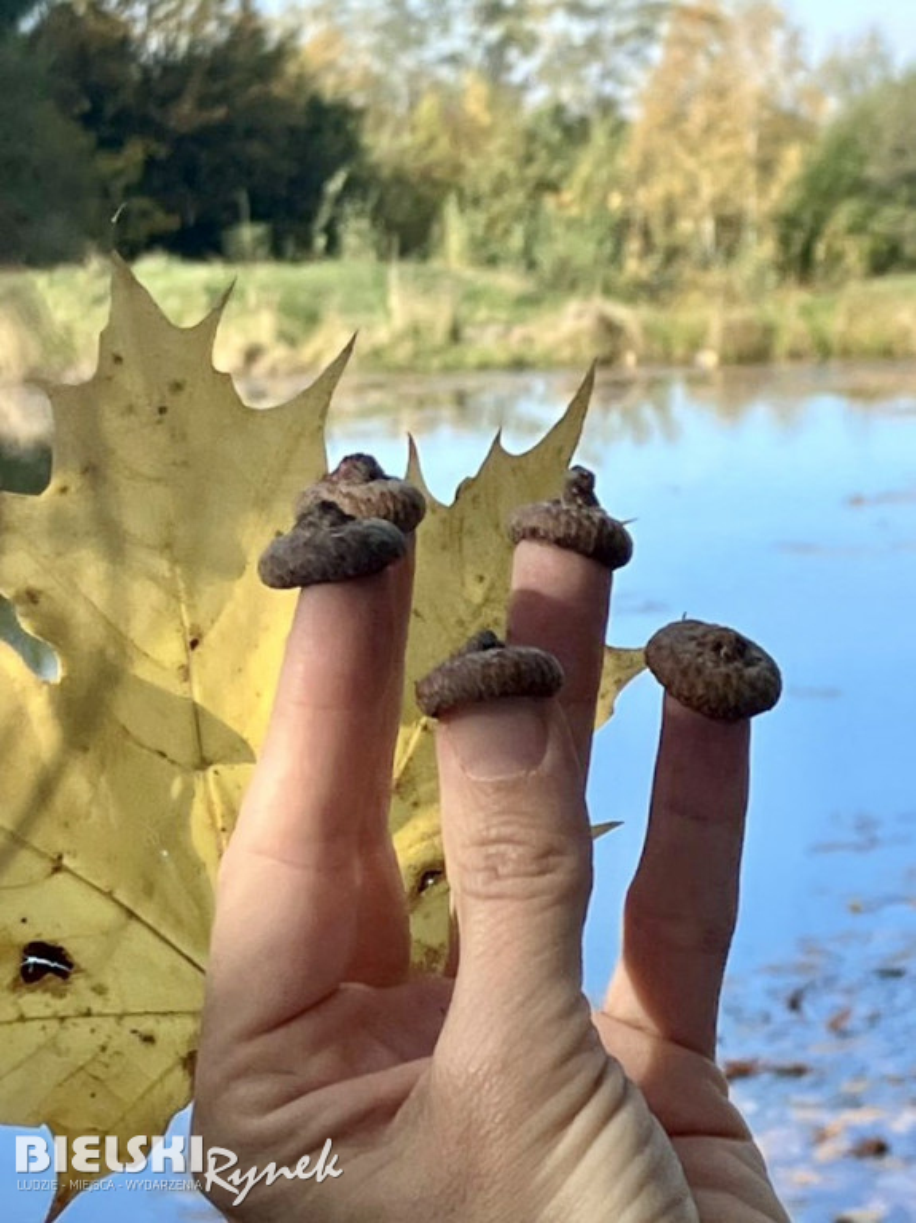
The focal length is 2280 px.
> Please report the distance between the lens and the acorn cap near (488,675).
Roughly 31.4 cm.
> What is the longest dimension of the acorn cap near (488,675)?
Roughly 2.0 cm.
